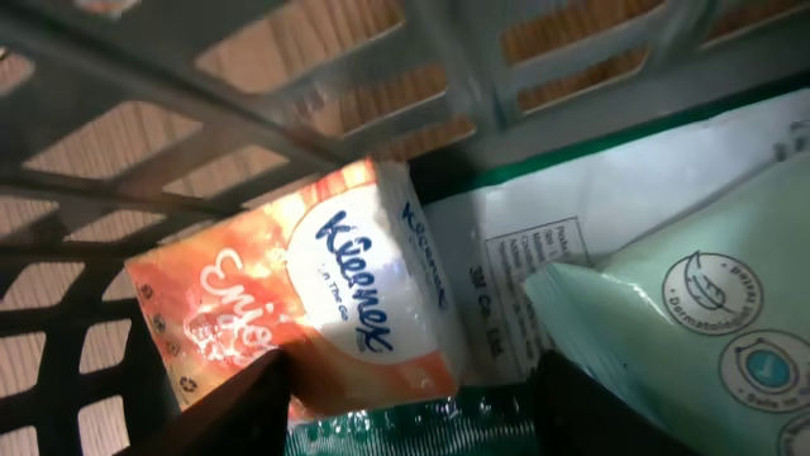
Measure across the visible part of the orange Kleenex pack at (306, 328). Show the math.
Physical span ≈ 4.7 cm
Edges: (262, 207), (337, 413)
Span in pixels = √((337 - 262)² + (413 - 207)²) = 219 px
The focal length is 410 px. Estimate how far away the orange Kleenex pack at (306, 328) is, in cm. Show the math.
Distance = focal length · physical span / span in pixels = 410 · 4.7 / 219 = 8.8 cm
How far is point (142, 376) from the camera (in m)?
0.142
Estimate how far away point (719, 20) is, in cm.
7.9
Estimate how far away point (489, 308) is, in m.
0.101
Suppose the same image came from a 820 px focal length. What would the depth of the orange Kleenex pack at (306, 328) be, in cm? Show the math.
Distance = focal length · physical span / span in pixels = 820 · 4.7 / 219 = 17.6 cm
